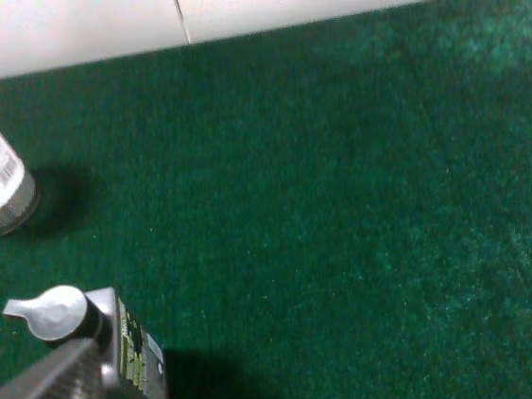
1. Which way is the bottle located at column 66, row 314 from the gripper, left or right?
Left
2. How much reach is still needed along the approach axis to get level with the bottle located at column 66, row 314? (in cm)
16.2 centimetres
